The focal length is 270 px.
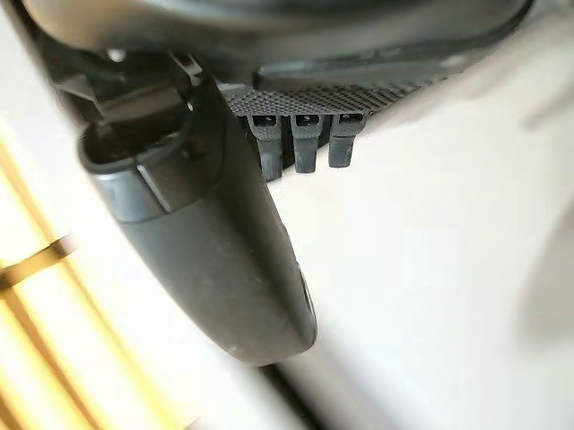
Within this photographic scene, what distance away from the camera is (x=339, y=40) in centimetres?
4.6

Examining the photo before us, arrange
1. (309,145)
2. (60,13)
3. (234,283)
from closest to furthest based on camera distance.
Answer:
(60,13) → (234,283) → (309,145)

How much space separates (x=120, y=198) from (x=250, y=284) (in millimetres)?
34

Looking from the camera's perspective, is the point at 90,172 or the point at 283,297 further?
the point at 283,297

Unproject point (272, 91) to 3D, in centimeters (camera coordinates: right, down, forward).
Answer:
(-0.3, -3.2, 6.5)

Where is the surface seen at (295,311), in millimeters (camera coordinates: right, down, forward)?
(3, 26, 82)

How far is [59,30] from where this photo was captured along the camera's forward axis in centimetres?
4.1

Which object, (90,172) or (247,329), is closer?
(90,172)

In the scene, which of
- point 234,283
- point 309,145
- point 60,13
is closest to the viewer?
point 60,13

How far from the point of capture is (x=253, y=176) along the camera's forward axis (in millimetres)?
64

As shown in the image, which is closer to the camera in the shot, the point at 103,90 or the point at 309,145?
the point at 103,90

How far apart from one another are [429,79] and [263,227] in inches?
1.89

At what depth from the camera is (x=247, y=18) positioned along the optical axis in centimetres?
4.1

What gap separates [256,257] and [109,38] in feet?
0.159

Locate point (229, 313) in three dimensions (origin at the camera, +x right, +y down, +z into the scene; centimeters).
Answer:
(-1.5, 2.4, 7.2)

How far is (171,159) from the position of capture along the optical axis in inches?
1.88

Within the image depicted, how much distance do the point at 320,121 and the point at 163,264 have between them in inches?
4.23

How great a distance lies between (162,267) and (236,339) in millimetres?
32

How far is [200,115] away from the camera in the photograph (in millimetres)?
51

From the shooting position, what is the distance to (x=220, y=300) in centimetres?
6.9

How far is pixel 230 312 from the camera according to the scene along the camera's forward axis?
7.2cm

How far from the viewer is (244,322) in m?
0.075
